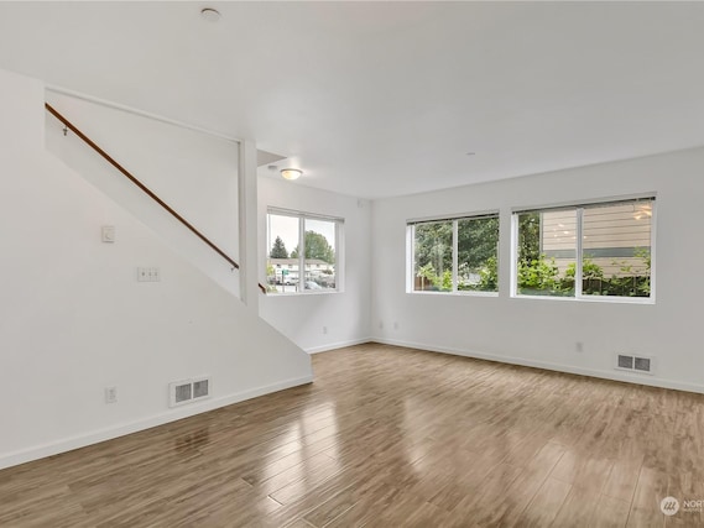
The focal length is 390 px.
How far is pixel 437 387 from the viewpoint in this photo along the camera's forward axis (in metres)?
4.24

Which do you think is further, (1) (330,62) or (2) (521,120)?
(2) (521,120)

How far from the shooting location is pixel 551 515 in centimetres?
202

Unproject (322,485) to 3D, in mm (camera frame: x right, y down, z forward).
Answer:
(-174, 1311, 2300)

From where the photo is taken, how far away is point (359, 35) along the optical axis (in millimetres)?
2153

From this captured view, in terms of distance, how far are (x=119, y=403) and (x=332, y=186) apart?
3.91 m

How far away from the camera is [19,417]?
2554mm

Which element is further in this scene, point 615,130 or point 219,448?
point 615,130

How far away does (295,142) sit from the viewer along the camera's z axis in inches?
155

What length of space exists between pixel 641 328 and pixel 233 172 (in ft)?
16.5

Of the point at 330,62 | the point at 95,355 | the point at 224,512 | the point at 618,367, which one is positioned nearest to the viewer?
the point at 224,512

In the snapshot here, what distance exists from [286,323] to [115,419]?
2.73 meters

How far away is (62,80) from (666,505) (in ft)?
15.1

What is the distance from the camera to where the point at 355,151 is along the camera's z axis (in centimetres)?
418

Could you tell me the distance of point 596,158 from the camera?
4.39 metres

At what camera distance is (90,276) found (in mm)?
2865

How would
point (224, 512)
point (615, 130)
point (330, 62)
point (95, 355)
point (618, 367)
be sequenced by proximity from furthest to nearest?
point (618, 367) > point (615, 130) > point (95, 355) > point (330, 62) > point (224, 512)

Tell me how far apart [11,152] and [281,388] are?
2.99m

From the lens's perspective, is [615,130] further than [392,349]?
No

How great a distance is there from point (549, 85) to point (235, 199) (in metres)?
3.49

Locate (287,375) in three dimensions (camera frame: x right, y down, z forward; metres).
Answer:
(-0.70, 1.21, 4.22)

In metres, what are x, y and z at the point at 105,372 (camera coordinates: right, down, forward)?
(-1.84, 0.81, 2.92)

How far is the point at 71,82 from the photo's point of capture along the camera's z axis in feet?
9.01
